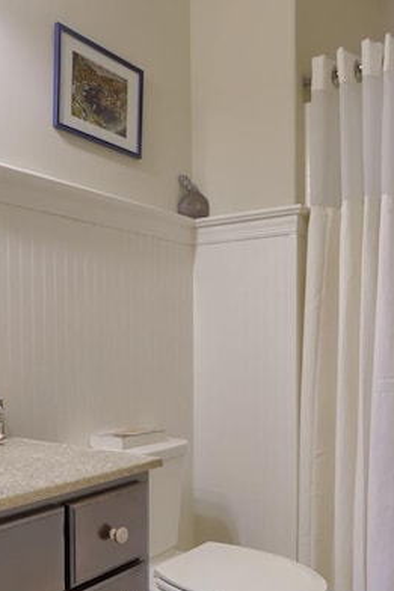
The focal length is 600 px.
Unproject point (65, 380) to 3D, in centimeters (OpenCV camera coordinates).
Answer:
(-38, 26, 171)

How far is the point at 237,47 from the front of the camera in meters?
2.29

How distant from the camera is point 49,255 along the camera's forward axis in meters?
1.71

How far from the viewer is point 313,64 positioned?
6.94 feet

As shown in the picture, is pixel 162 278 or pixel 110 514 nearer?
pixel 110 514

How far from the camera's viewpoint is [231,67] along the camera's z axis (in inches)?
90.7

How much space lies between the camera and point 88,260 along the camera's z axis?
6.01 feet

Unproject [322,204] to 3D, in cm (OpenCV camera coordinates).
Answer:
(41, -28, 203)

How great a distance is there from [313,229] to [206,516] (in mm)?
1097

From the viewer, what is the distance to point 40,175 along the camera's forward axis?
169 cm

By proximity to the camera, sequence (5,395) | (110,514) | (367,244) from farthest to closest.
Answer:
(367,244) > (5,395) > (110,514)

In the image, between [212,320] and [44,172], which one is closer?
[44,172]

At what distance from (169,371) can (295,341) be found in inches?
17.8

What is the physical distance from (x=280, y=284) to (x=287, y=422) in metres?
0.48

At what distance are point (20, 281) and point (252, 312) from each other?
2.76 feet

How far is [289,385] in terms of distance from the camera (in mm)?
2029

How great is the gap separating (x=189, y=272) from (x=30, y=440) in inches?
39.4

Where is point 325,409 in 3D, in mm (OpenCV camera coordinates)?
(428, 391, 1957)

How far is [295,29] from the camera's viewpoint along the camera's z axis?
218cm

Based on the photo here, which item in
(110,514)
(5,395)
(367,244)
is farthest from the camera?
(367,244)

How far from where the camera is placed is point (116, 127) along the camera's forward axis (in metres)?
2.00

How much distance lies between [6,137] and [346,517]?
1.50 metres

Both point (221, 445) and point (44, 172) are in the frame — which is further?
point (221, 445)
